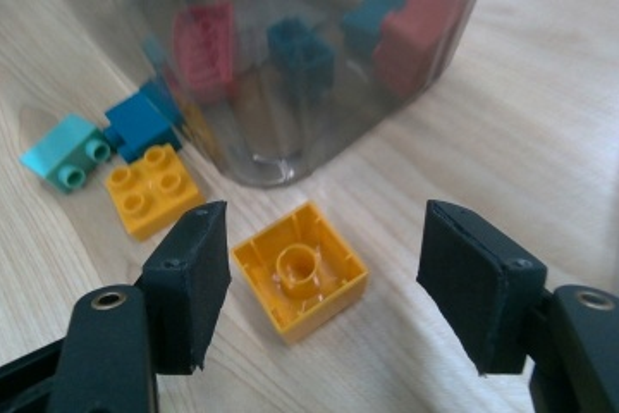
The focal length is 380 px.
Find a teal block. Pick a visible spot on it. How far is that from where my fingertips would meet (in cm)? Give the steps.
Where the fingertips would meet: at (324, 228), depth ≈ 11.2 cm
Teal block: at (71, 150), depth ≈ 16.1 cm
Forward = object depth - fingertip depth = 16.1 - 11.2 = 4.9 cm
Right of the fingertips ≈ -10.6 cm
Down from the fingertips ≈ -3.1 cm
Total distance = √(forward² + right² + down²) = √(4.9² + (-10.6)² + (-3.1)²) = 12.1 cm
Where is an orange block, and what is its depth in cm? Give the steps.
Position in the image: (152, 188)
Edge pixels: (117, 211), (187, 170)
Apparent size = √((187 - 117)² + (211 - 170)²) = 81 px
True size ≈ 3.1 cm
Depth = focal length × true size / apparent size = 380 × 3.1 / 81 = 14.5 cm
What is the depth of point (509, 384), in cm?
11.1
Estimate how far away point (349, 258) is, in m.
0.120
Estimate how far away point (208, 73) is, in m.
0.092
